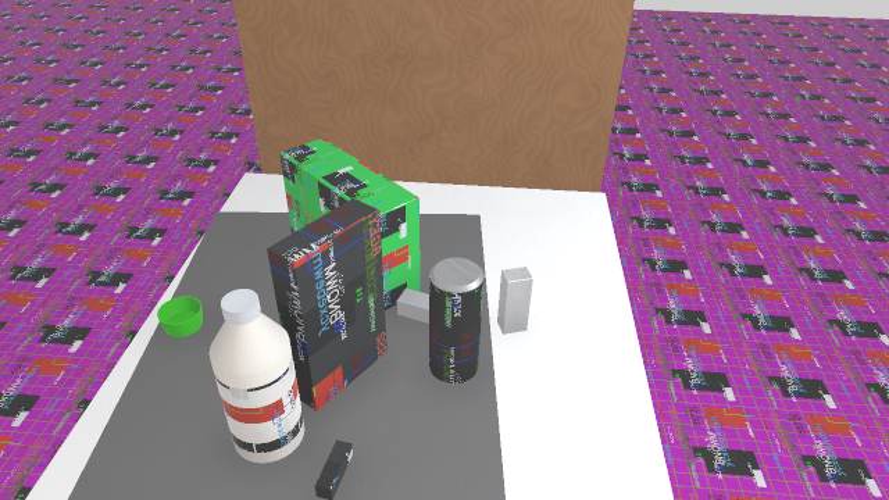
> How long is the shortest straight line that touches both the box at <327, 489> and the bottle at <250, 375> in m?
0.04
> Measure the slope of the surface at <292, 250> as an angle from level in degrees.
0
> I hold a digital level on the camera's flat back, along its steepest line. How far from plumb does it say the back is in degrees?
36
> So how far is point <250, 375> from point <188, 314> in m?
0.27
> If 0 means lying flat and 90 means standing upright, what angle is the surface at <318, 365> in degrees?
90
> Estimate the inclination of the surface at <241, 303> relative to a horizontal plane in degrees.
1
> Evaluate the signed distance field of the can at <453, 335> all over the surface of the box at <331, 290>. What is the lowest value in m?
0.05
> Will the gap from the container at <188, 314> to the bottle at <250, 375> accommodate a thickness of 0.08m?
Yes.
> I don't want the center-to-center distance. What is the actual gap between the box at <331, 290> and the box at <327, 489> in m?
0.05
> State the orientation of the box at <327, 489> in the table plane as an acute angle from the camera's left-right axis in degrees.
76
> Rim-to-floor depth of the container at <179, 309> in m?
0.02
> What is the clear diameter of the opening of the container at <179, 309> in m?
0.05
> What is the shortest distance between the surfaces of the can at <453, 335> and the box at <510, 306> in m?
0.05
